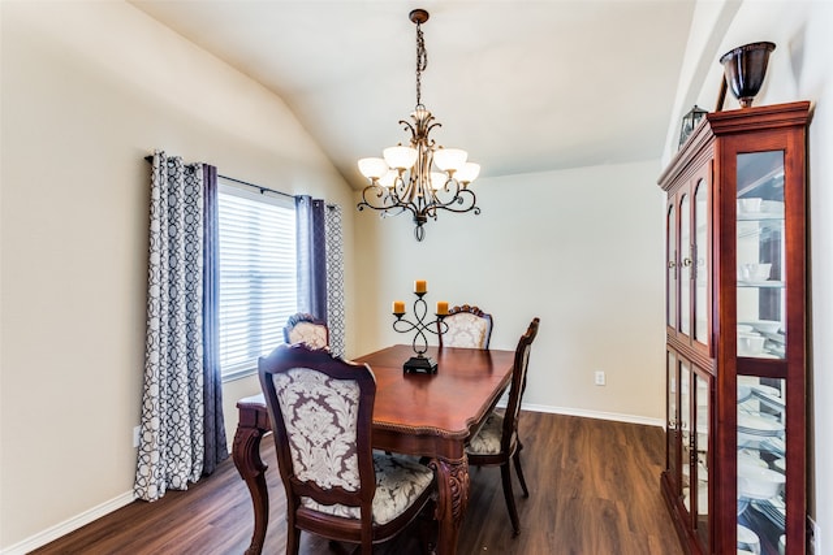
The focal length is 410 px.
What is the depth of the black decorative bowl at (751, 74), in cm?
153.5
